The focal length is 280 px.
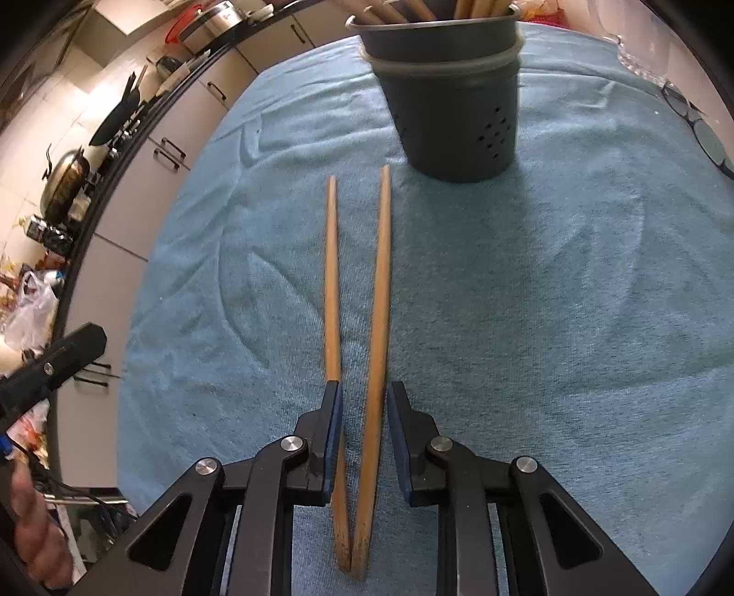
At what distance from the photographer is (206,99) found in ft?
2.53

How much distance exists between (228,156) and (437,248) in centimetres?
26.8

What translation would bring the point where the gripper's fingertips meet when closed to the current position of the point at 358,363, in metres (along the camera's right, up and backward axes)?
(-0.003, 0.014, -0.008)

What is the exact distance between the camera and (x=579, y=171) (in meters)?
0.12

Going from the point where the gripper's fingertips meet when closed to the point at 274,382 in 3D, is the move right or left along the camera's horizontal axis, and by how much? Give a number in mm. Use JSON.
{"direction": "left", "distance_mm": 51}

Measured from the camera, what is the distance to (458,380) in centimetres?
11.8

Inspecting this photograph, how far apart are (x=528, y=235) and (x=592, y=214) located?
4.8cm

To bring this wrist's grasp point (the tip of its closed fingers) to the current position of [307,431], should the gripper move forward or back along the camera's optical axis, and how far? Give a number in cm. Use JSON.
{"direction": "back", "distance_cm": 4.3}

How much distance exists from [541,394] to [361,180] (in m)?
0.16

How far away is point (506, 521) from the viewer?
0.06m

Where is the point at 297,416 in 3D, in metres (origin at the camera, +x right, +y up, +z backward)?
(-0.034, -0.053, -0.140)

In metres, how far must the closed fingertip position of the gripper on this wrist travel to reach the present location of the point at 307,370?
0.04

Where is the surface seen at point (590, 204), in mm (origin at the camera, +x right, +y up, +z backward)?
(130, 64, -112)

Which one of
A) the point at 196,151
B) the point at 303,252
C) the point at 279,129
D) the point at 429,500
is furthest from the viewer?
the point at 196,151

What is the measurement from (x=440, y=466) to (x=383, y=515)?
64mm

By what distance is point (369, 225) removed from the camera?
0.16m

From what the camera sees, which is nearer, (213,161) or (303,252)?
(303,252)

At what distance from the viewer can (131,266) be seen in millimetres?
656

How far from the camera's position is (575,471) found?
8.4 cm

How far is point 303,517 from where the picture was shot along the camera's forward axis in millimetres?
122

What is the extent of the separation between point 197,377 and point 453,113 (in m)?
0.22

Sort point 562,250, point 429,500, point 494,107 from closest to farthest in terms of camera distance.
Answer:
point 429,500 → point 494,107 → point 562,250

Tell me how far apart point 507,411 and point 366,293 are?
3.54 inches

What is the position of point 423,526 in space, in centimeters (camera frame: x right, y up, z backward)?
(2.8, -9.6, -10.1)

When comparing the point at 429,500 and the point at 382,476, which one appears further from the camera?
the point at 382,476

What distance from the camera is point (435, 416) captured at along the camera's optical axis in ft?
0.38

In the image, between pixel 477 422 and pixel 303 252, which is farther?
pixel 303 252
